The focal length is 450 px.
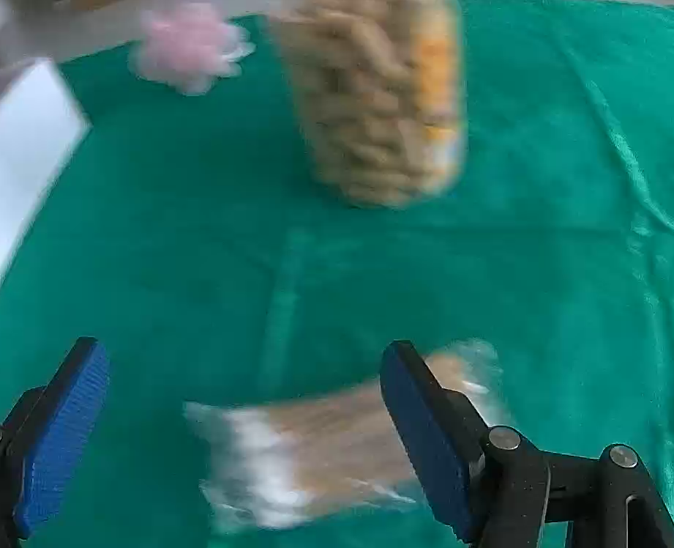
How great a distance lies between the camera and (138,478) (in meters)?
0.23

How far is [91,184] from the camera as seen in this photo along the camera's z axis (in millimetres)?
386

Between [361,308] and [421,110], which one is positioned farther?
[361,308]

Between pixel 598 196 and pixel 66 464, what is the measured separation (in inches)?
13.39

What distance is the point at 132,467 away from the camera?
234mm

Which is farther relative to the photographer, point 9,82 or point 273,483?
point 9,82

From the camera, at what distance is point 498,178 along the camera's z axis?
12.35 inches

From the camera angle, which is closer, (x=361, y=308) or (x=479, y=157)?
(x=361, y=308)

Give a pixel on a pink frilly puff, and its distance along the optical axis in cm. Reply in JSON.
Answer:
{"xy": [188, 40], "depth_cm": 38.4}

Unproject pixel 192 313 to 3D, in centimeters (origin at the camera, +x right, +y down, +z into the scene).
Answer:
(-9.5, 2.8, 28.9)

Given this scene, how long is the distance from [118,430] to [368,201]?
222mm

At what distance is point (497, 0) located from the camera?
46.2 cm

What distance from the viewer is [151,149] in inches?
15.68

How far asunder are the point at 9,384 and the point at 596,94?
556 millimetres

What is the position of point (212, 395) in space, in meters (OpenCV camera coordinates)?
(-0.071, 0.073, 0.256)

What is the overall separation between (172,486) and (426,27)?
0.940 ft

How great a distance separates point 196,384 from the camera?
261mm

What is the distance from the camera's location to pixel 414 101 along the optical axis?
0.768 feet
